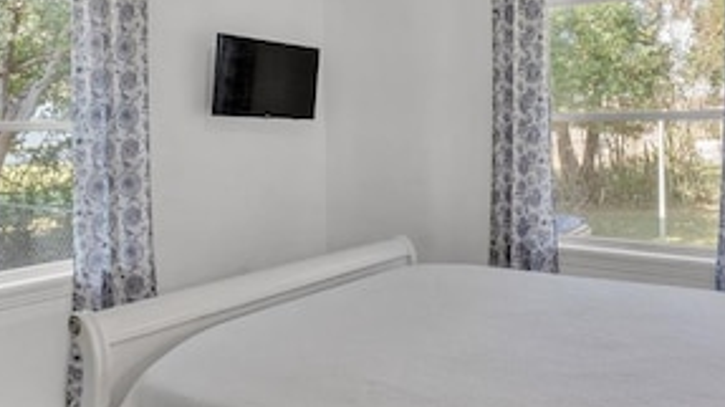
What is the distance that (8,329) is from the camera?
303cm

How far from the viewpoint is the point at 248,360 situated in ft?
5.91

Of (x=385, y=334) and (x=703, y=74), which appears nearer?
(x=385, y=334)

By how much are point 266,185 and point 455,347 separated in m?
2.36

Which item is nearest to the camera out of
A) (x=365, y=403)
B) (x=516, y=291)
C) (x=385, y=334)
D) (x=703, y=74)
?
(x=365, y=403)

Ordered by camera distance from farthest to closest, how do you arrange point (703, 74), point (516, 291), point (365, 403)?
point (703, 74) → point (516, 291) → point (365, 403)

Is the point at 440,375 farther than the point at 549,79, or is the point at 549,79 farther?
the point at 549,79

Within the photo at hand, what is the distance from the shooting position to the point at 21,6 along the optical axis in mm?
3064

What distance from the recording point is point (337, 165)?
4264mm

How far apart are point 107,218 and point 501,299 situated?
1.85 meters

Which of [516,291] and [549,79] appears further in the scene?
[549,79]

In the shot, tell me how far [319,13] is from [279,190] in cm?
118

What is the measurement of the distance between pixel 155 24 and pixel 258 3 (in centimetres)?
70

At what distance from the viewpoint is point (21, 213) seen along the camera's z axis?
3.16 metres

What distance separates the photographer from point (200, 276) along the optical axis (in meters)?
3.67

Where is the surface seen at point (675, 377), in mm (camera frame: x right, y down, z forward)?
(749, 408, 1556)

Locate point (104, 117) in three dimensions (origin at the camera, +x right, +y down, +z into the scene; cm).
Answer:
(-115, -41, 310)

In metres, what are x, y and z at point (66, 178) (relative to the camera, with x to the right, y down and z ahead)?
(-1.36, -0.14, 3.23)

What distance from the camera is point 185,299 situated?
2104mm

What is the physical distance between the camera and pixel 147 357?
1968 mm

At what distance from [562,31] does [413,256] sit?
1.43 metres

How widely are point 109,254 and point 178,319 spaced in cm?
128

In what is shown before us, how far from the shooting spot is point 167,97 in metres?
3.45
